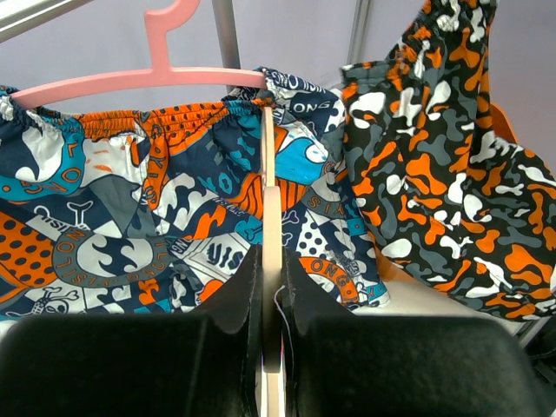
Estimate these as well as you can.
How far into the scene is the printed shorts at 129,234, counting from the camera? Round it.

Approximately 17 in.

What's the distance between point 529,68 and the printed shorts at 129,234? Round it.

Approximately 30 in.

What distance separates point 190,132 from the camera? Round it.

Approximately 14 in.

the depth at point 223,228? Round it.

Approximately 18 in.

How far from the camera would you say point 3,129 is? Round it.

Approximately 12 in.

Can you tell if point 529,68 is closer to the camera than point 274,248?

No.

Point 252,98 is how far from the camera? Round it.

Approximately 14 in.

